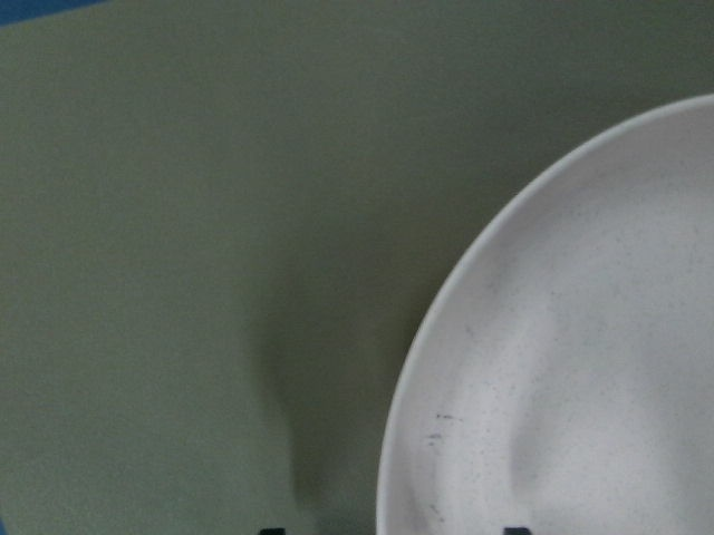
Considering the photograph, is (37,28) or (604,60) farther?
(604,60)

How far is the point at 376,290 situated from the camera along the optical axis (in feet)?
0.535

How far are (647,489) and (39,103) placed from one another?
0.739 ft

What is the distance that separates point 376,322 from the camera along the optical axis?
164 mm

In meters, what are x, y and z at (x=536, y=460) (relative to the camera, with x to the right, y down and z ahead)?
(0.058, 0.062, 0.168)

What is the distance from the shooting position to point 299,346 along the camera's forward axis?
0.161m

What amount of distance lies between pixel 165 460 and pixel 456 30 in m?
0.160

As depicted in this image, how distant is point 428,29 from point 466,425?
123mm

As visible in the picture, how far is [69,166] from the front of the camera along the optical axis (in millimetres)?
149

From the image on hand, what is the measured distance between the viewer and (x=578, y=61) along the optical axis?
16.6 centimetres

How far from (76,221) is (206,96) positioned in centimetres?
5.2

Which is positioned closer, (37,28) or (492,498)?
(37,28)

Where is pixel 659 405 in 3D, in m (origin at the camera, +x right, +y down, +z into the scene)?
(0.101, 0.045, 0.173)

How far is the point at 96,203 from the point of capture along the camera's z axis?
0.493ft

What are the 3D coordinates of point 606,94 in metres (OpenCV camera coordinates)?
(0.081, -0.057, 0.168)

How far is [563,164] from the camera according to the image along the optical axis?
0.488ft

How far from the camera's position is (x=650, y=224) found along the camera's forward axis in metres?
0.166

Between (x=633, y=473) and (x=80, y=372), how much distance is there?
0.179 meters

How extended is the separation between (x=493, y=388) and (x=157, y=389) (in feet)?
0.339

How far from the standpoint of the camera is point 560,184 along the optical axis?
0.152 m
